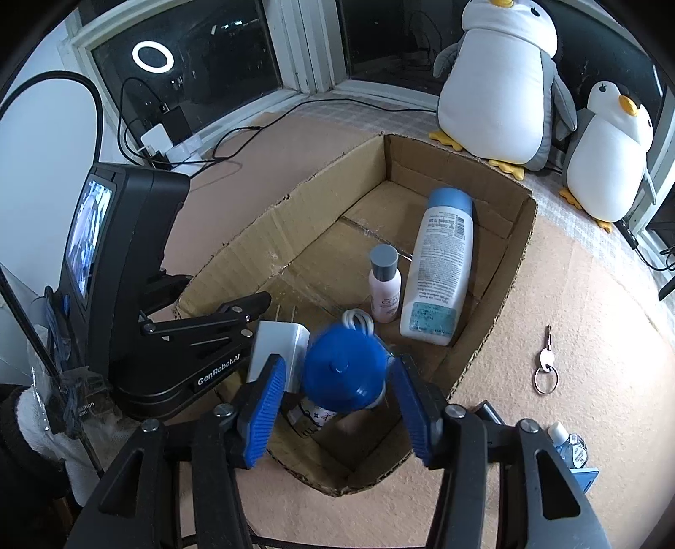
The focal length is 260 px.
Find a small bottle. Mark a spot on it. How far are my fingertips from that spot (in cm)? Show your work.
Where the fingertips would meet: at (340, 366), depth ≈ 12.9 cm
Small bottle: at (385, 277), depth ≈ 14.5 cm
Forward = object depth - fingertip depth = 14.5 - 12.9 = 1.6 cm
Right of the fingertips ≈ 2.5 cm
Down from the fingertips ≈ -4.6 cm
Distance = √(forward² + right² + down²) = √(1.6² + 2.5² + (-4.6)²) = 5.5 cm
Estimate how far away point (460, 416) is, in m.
0.071
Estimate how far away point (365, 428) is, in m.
0.158
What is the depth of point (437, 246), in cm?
18.5
